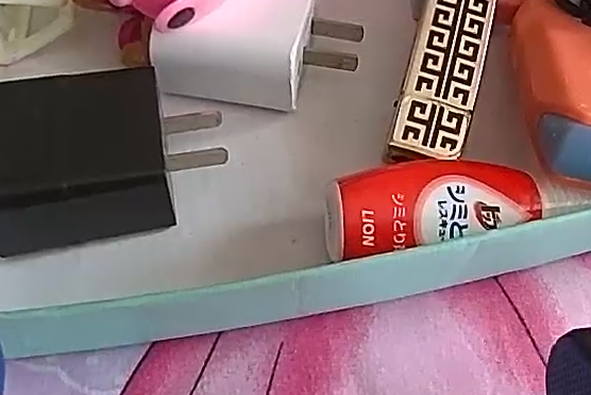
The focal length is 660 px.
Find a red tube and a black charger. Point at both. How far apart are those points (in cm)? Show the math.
Red tube: at (428, 223), depth ~ 15.0 cm
Black charger: at (67, 159), depth ~ 15.5 cm
Gap in the image plane ~ 8.8 cm
Depth gap = 15.5 - 15.0 = 0.5 cm
Total distance = sqrt(gap in the image plane**2 + depth gap**2) = sqrt(8.8**2 + 0.5**2) = 8.8 cm
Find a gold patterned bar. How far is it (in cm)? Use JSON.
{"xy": [450, 36], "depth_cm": 17.6}
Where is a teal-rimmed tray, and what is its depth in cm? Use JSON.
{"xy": [88, 324], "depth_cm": 13.8}
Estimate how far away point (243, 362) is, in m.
0.152
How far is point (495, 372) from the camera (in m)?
0.146
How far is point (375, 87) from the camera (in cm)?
19.9
